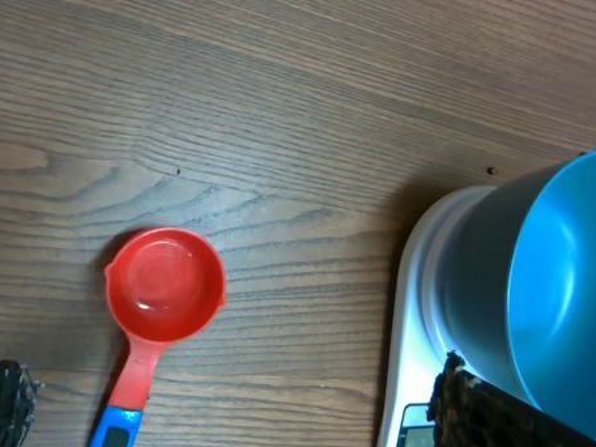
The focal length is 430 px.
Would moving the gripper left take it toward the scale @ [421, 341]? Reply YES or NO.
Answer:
NO
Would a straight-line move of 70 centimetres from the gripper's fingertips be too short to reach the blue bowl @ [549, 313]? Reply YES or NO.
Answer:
NO
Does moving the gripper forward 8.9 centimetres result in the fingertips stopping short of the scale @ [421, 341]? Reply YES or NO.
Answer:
YES
